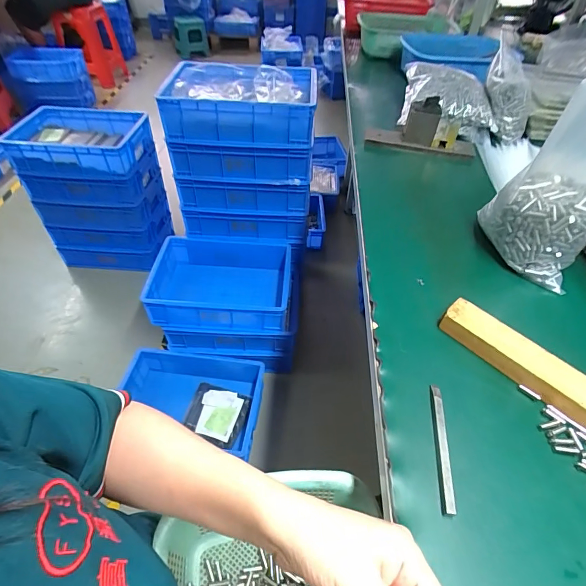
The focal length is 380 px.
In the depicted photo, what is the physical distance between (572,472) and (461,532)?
0.403 feet

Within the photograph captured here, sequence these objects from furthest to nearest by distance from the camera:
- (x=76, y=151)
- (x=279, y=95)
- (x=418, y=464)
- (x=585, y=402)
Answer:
1. (x=76, y=151)
2. (x=279, y=95)
3. (x=585, y=402)
4. (x=418, y=464)

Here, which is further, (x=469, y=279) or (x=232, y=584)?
(x=469, y=279)

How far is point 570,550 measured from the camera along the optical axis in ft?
0.908

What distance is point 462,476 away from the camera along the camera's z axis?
313mm

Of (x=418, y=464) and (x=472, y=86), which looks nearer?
(x=418, y=464)

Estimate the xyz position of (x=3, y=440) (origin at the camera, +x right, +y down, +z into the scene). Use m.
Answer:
(-0.151, 0.078, 0.191)

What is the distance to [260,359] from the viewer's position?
1.201 metres

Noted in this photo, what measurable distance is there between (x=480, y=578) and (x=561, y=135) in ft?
1.543

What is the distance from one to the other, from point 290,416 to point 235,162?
30.03 inches

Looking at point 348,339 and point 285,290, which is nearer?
point 285,290

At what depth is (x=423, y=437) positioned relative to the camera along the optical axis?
33.1cm

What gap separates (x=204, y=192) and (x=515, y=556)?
109.9cm

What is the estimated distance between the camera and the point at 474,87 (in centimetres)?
78.7

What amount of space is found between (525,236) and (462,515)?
0.347 m

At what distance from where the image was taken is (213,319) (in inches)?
42.98

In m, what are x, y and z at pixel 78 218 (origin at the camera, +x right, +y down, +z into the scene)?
(-0.787, -0.262, 1.423)

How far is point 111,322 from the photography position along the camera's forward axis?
1.754 meters

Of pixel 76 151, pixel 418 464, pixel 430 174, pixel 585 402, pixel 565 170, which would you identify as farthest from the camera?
pixel 76 151

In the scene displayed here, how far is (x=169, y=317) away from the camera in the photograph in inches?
42.87

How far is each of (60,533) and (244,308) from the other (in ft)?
2.851

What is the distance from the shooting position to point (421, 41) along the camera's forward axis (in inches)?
40.87

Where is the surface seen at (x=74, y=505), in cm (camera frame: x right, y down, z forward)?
(-11.8, 11.6, 19.5)
